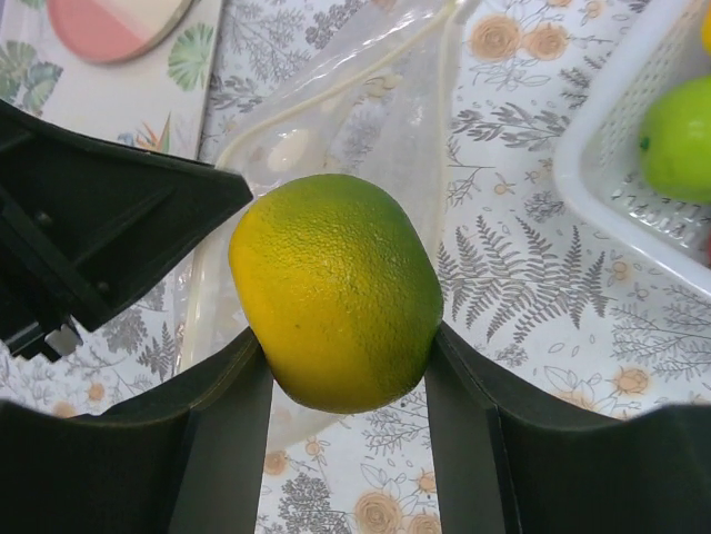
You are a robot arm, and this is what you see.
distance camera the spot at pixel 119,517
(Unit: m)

0.056

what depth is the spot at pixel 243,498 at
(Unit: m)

0.102

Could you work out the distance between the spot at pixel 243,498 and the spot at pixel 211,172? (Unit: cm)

12.9

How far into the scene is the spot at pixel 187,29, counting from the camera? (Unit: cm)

45.0

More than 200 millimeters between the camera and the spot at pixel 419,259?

No.

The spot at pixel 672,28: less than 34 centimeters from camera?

Yes.

